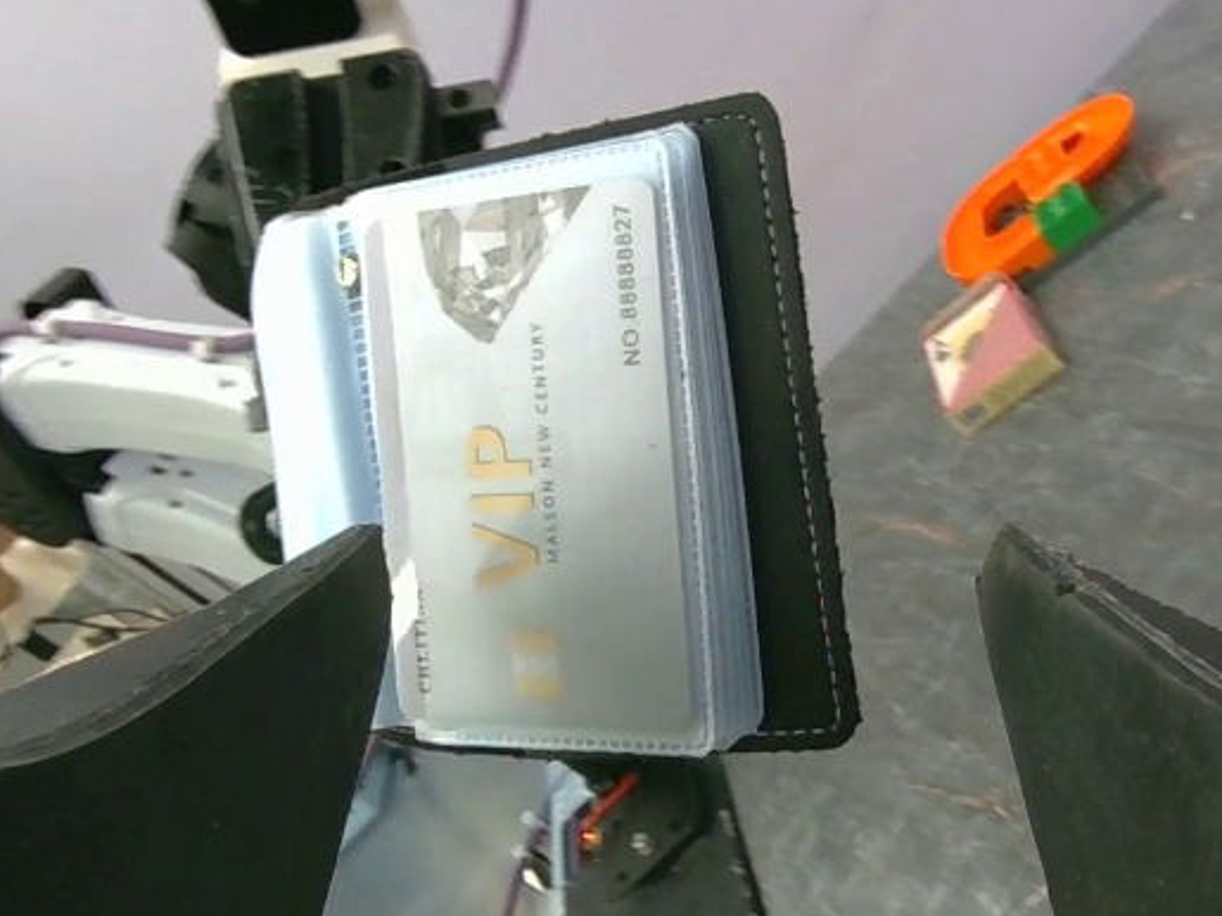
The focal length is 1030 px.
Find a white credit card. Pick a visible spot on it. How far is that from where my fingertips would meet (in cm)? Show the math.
Where the fingertips would meet: at (683, 543), depth ≈ 15.0 cm
White credit card: at (535, 378), depth ≈ 16.0 cm
Ahead = object depth - fingertip depth = 16.0 - 15.0 = 1.0 cm
Right of the fingertips ≈ -2.3 cm
Down from the fingertips ≈ -2.4 cm
Total distance = sqrt(ahead^2 + right^2 + down^2) = sqrt(1.0^2 + (-2.3)^2 + (-2.4)^2) = 3.5 cm
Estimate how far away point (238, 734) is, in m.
0.098
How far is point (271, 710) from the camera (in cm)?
10.6
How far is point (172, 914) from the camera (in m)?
0.086
